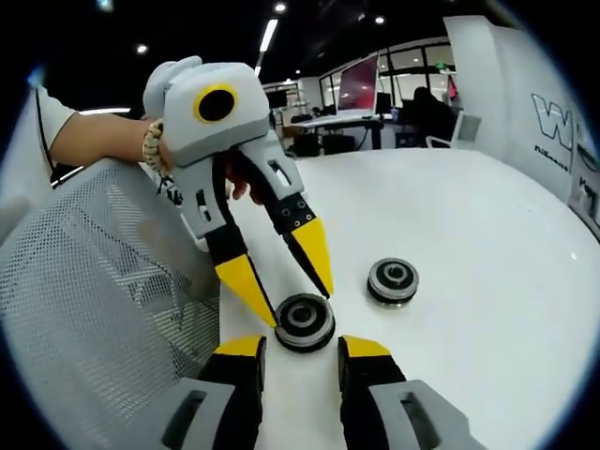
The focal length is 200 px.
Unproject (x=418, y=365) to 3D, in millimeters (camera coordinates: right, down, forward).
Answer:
(79, 87, 98)

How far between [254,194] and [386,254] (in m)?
0.14

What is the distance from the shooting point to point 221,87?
86 millimetres

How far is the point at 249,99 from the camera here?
9.9cm

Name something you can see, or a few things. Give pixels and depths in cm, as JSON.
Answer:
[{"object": "spare wheel", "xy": [393, 279], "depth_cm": 13.7}, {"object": "held wheel", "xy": [305, 323], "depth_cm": 12.5}]

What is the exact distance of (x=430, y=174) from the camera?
334 millimetres

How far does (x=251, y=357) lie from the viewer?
0.08 metres

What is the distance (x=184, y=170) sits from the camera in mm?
112

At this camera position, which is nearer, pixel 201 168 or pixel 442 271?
pixel 201 168

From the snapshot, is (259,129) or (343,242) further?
(343,242)

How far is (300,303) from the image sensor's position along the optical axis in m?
0.14

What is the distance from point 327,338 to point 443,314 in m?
0.10

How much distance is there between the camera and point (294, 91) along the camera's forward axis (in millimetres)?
3187

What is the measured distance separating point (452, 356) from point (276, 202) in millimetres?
168

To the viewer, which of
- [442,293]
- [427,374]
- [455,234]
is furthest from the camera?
[455,234]

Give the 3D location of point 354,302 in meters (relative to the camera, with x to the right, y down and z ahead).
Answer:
(0.042, 0.053, 0.152)

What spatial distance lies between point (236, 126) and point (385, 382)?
151mm

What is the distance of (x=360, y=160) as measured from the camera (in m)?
0.44
